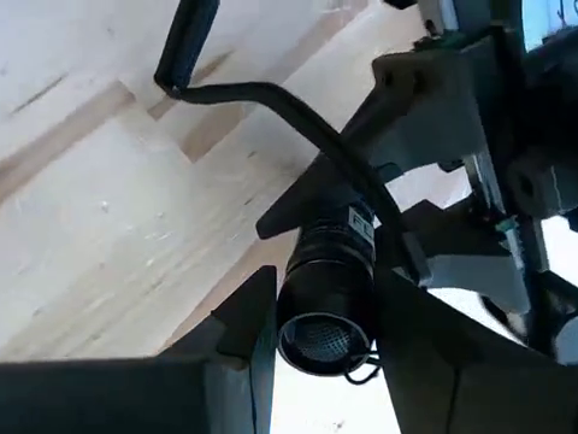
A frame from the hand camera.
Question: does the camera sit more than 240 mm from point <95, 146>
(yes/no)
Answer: no

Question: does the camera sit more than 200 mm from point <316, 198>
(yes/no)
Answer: no

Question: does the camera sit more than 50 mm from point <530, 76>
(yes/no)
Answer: yes

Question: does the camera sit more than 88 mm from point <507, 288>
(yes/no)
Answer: yes

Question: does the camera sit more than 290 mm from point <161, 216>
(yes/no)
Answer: no

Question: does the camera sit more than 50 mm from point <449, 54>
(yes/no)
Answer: yes

